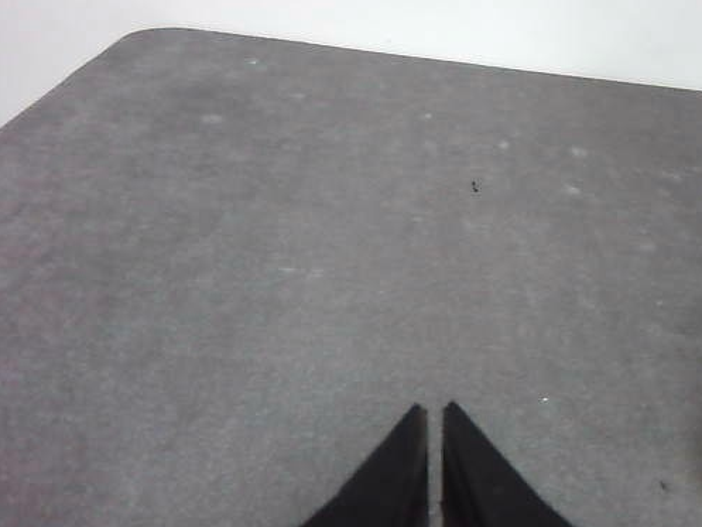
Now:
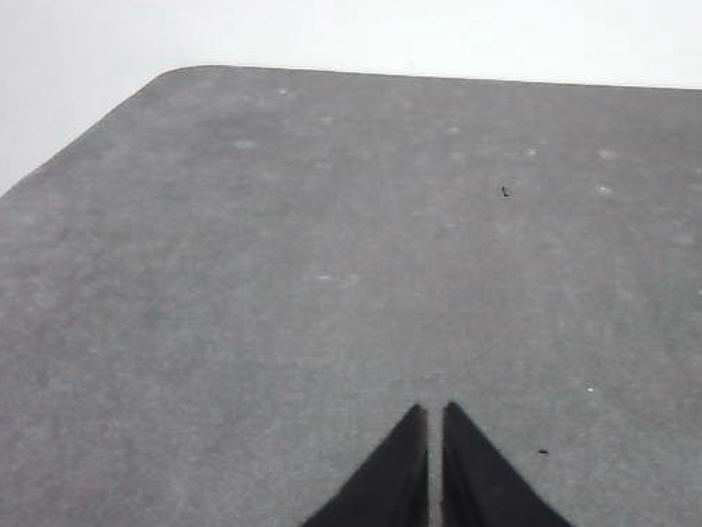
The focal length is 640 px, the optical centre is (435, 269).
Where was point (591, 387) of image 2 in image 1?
[545, 397]
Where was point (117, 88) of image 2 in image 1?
[81, 45]
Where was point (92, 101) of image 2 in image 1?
[53, 57]
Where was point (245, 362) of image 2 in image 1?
[202, 356]
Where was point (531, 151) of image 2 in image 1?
[504, 144]
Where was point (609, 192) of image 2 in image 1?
[577, 193]
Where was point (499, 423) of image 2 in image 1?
hidden
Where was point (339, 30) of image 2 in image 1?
[316, 2]
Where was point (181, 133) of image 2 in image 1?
[146, 102]
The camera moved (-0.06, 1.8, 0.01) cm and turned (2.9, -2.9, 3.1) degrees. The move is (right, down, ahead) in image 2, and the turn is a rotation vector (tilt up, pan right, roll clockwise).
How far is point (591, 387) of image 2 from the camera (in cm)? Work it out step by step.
Same point in image 1: (545, 397)
Lens distortion: small
With the camera's turn undone = (545, 397) rotated by (-2.9, 2.9, -3.1) degrees = (588, 425)
Shift in y = 425 - 387 = 38 px
Pixels from centre = 425 - 269 = 156 px
Depth = (focal length × move down - pixels from centre × move ahead) / shift = (640 × 1.8 - 156 × 0.01) / 38 = (1152 - 1.56) / 38 = 1150.44 / 38 = 30.3 cm
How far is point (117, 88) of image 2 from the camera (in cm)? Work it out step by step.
Same point in image 1: (81, 45)
Lens distortion: small
With the camera's turn undone = (81, 45) rotated by (-2.9, 2.9, -3.1) degrees = (117, 104)
Shift in y = 104 - 88 = 16 px
Pixels from centre = 104 - 269 = -165 px
Depth = (focal length × move down - pixels from centre × move ahead) / shift = (640 × 1.8 - (-165) × 0.01) / 16 = (1152 - (-1.65)) / 16 = 1153.65 / 16 = 72.1 cm
